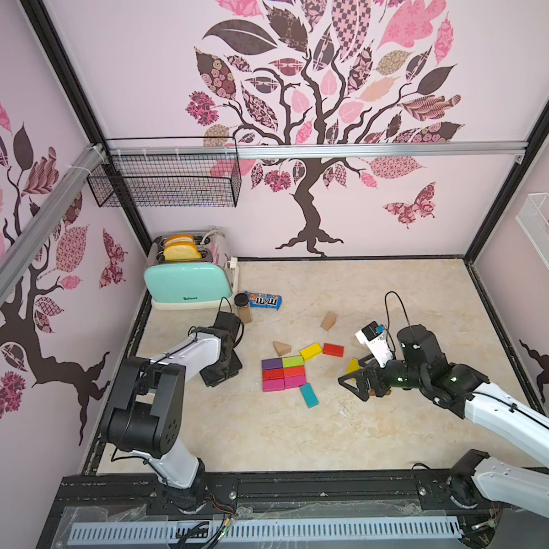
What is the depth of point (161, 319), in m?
1.070
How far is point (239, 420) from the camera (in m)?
0.868
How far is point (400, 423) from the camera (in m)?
0.857
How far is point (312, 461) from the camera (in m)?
0.803
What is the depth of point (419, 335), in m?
0.616
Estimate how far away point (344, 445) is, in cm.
82.5
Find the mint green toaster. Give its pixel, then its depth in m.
(188, 268), 0.970 m
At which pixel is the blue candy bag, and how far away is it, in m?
(259, 300), 1.100 m
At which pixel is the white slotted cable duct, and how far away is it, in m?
(446, 524), 0.717 m
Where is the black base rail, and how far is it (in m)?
(460, 494), 0.669 m
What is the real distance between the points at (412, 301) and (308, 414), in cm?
51.9
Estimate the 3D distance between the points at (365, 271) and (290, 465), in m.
0.689
